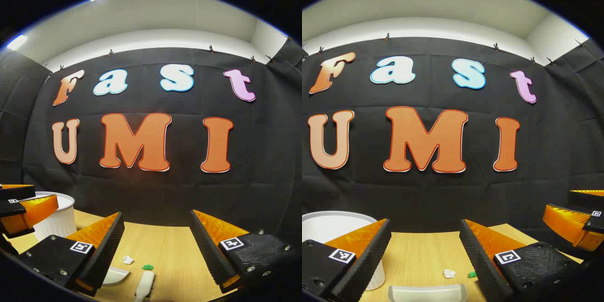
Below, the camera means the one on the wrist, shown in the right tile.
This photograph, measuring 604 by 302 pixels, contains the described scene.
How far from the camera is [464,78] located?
0.593m

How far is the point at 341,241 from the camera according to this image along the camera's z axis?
0.198 feet

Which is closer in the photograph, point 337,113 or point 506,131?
point 337,113

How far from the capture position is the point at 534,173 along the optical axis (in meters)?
0.648

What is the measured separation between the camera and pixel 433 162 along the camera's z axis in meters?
0.521

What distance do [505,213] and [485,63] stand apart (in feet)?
2.838

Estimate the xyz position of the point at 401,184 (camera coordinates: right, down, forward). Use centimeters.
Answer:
(-18.4, 14.2, 49.4)

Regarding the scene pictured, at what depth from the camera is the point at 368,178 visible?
0.462 m

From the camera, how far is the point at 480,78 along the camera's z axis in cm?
61.2

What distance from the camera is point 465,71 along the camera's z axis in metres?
0.599

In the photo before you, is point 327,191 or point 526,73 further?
point 526,73

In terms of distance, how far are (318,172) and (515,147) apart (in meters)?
0.880

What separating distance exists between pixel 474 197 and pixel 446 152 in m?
0.243

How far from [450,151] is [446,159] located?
34 millimetres

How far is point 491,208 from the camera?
1.942ft

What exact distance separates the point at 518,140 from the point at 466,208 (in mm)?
417

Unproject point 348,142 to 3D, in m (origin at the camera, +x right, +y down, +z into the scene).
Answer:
(-0.391, -0.039, 0.444)

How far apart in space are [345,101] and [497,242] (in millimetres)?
683

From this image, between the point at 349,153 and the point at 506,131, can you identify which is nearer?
the point at 349,153

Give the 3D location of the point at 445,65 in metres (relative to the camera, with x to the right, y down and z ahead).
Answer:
(-0.012, -0.457, 0.577)

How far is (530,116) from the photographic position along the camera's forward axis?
0.668m
